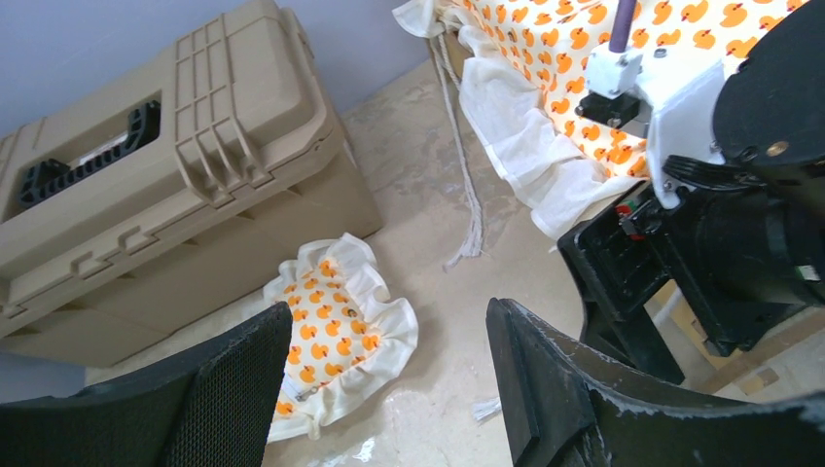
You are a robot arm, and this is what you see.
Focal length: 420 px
Horizontally, the white ruffle is offset from the gripper to the left.
The pillow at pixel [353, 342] lies ahead of the gripper tips, along the gripper axis, by 102 millimetres.
To be level with the white ruffle, the gripper must still advance 59 millimetres.
Measured sideways from the fingers, the position of the pillow is 52 millimetres left.
